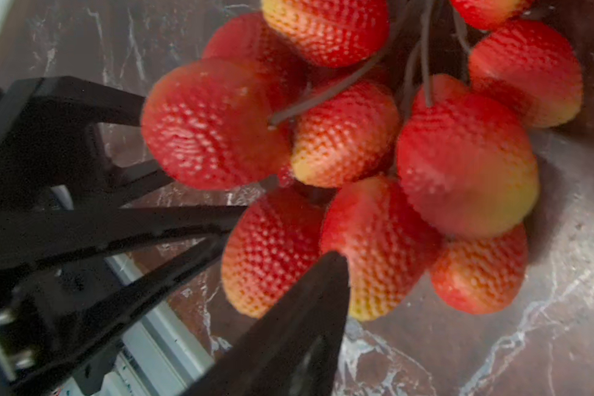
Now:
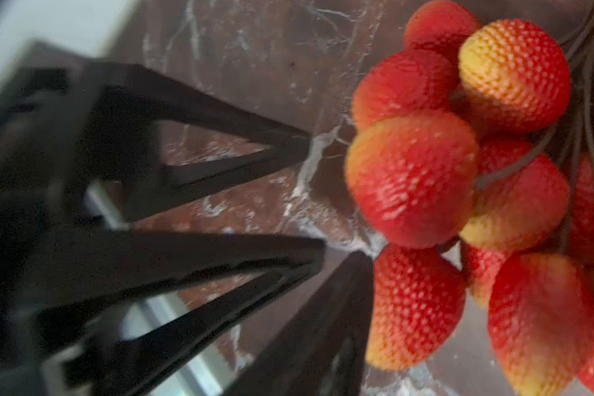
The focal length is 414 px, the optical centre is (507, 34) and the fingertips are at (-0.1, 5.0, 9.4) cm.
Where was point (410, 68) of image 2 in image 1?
[237, 27]
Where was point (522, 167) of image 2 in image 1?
[330, 97]
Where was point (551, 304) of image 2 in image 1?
[357, 221]
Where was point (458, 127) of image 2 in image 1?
[236, 66]
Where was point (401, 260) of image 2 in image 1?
[256, 211]
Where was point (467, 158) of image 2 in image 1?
[238, 92]
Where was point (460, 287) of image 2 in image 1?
[318, 228]
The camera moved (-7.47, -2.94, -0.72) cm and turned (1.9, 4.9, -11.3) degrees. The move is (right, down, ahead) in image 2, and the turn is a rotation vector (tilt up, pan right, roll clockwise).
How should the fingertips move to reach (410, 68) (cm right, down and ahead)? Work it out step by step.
Same point in image 1: (237, 27)
Lens distortion: small
Corrected for the turn = (237, 27) rotated by (-1.9, -4.9, 11.3) degrees = (190, -19)
Disparity in x = 190 - 410 = -220 px
Pixels from centre = 190 - 507 = -317 px
Depth = (focal length * move right - pixels from centre * move ahead) / disparity = (414 * (-7.47) - (-317) * (-0.72)) / (-220) = (-3092.58 - 228.24) / (-220) = -3320.82 / (-220) = 15.1 cm
Right of the camera = (x - centre x) * depth / focal length = (410 - 507) * 15.1 / 414 = -3.5 cm
Down from the camera = (y - centre y) * depth / focal length = (68 - 34) * 15.1 / 414 = 1.2 cm
From the fingertips = (right, down, depth) - fingertips = (-3.5, 1.2, 15.1) - (-0.1, 5.0, 9.4) = (-3.4, -3.8, 5.7) cm
Would the fingertips close on that exact spot? no
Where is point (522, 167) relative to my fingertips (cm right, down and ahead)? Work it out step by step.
Same point in image 1: (330, 97)
Lens distortion: small
Corrected for the turn = (330, 97) rotated by (-1.9, -4.9, 11.3) degrees = (275, 73)
Disparity in x = 275 - 522 = -247 px
Pixels from centre = 275 - 507 = -232 px
Depth = (focal length * move right - pixels from centre * move ahead) / disparity = (414 * (-7.47) - (-232) * (-0.72)) / (-247) = (-3092.58 - 167.04) / (-247) = -3259.62 / (-247) = 13.2 cm
Right of the camera ~ 0.5 cm
Down from the camera ~ 4.0 cm
From the fingertips = (right, down, depth) - fingertips = (0.5, 4.0, 13.2) - (-0.1, 5.0, 9.4) = (0.6, -1.0, 3.8) cm
Would the fingertips close on that exact spot? no
